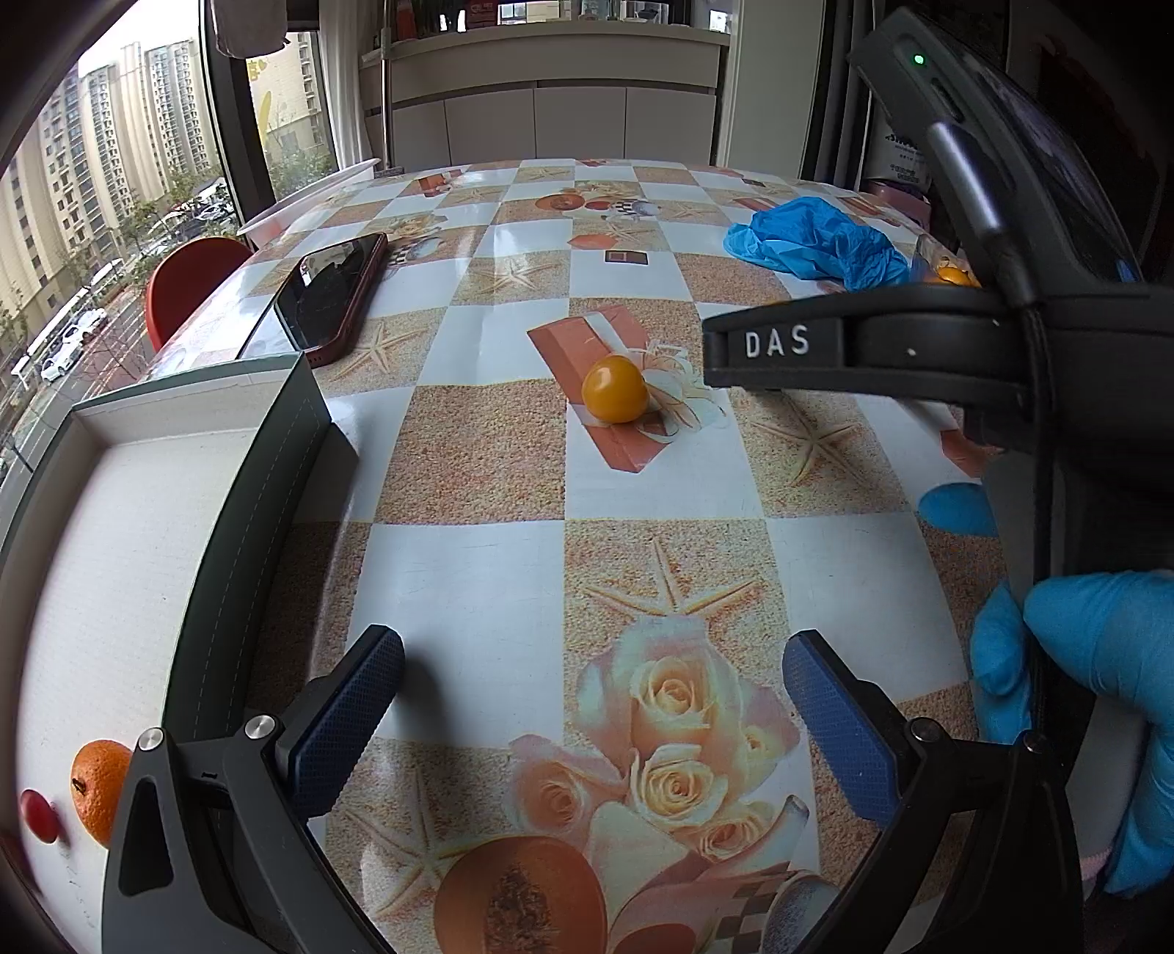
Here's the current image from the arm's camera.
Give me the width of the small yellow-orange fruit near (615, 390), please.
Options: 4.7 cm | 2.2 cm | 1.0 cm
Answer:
2.2 cm
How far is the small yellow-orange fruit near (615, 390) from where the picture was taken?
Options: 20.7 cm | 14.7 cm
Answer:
14.7 cm
